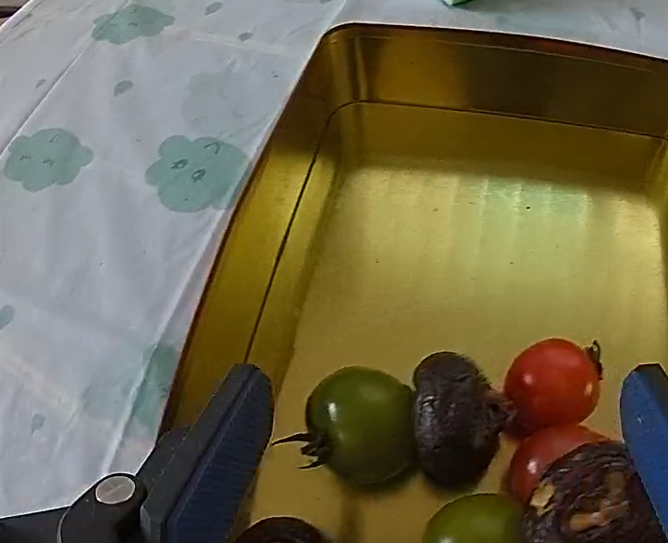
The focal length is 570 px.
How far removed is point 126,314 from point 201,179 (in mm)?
74

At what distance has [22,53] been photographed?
1.194 ft

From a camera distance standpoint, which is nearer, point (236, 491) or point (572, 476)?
point (236, 491)

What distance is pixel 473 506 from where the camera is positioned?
0.483 ft

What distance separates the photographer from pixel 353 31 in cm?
23.5

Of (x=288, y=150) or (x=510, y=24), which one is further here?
(x=510, y=24)

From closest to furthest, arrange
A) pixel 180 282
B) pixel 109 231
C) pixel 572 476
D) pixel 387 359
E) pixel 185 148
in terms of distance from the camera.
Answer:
1. pixel 572 476
2. pixel 387 359
3. pixel 180 282
4. pixel 109 231
5. pixel 185 148

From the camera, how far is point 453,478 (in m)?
0.16

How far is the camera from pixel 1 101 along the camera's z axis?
0.34 metres

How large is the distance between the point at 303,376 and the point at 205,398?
0.141 feet

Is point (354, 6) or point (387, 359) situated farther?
point (354, 6)

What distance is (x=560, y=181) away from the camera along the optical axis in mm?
236

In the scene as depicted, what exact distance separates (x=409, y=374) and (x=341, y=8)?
0.23m

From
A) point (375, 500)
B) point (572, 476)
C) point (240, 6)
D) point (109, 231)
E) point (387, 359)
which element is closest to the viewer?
point (572, 476)

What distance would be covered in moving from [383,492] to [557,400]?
0.07 m

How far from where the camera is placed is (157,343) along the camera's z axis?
0.23 metres

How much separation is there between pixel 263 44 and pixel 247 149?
0.281 feet

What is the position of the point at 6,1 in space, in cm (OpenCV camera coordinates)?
(-106.5, -78.1, 142.9)

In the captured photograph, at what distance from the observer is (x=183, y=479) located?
83 mm

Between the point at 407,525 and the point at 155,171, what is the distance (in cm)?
19.9

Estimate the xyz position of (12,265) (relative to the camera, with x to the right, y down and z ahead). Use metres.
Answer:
(-0.165, 0.001, 0.259)

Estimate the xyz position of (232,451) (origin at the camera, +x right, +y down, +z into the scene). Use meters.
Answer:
(-0.019, 0.032, 0.098)

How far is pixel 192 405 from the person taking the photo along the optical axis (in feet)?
0.56
